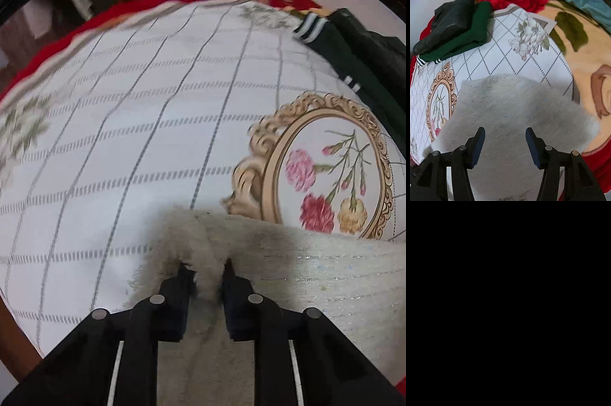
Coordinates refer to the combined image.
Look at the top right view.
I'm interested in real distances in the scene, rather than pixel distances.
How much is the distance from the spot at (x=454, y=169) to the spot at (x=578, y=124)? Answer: 23.0 cm.
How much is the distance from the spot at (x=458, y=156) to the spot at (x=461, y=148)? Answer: 1.2 cm.
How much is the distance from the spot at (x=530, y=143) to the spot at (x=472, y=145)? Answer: 6.2 cm.
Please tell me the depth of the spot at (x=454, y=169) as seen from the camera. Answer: 4.6 cm.
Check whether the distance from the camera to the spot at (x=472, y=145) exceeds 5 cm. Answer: Yes.
